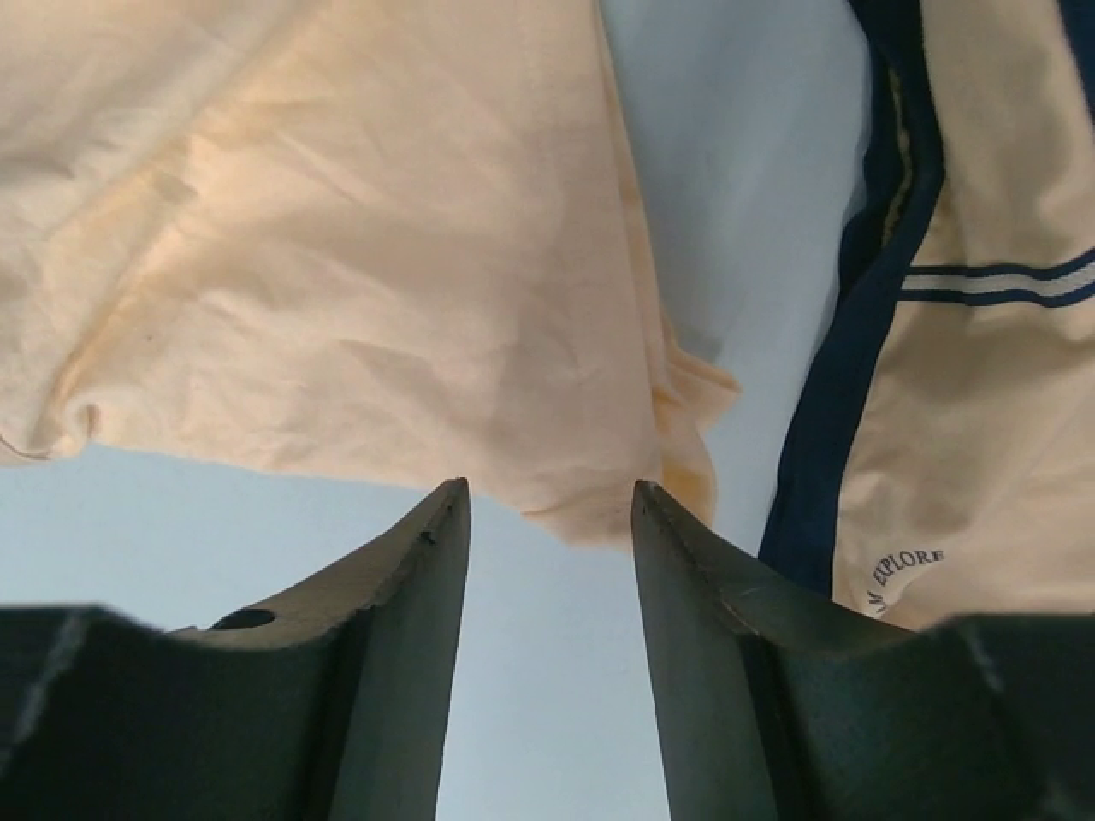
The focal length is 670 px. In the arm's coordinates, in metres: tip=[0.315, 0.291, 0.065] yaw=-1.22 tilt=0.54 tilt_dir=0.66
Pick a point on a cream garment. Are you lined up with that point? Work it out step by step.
Cream garment: pixel (320, 238)
Where the gripper would land: (562, 434)
Offset right in the picture ~ -0.066 m
Offset up in the picture ~ 0.047 m
Picture right, in the arm's axes = (cos(yaw), sin(yaw)) = (cos(-1.22), sin(-1.22)) = (0.344, -0.939)
Picture up, in the arm's axes = (-sin(yaw), cos(yaw)) = (0.939, 0.344)
Move = offset right * picture right + offset up * picture up = -0.066 * (0.344, -0.939) + 0.047 * (0.939, 0.344) = (0.021, 0.078) m
New position = tip + move = (0.315, 0.291) + (0.021, 0.078) = (0.336, 0.369) m
Length of the move = sqrt(0.021**2 + 0.078**2) = 0.081 m
Lined up (within 0.02 m)? 0.081 >= 0.02, so no
